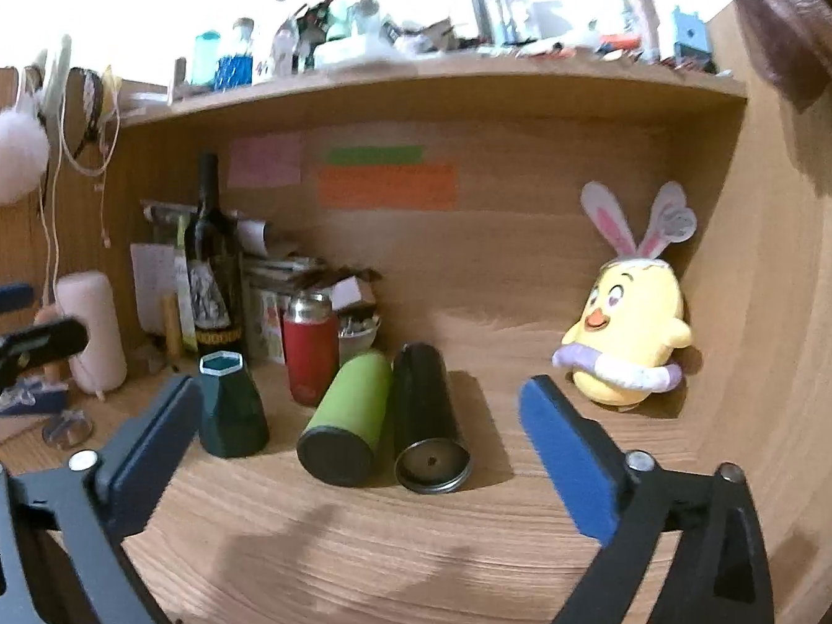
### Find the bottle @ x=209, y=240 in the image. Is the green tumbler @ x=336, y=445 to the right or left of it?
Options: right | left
right

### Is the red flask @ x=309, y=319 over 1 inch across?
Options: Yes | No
Yes

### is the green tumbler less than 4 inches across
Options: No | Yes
Yes

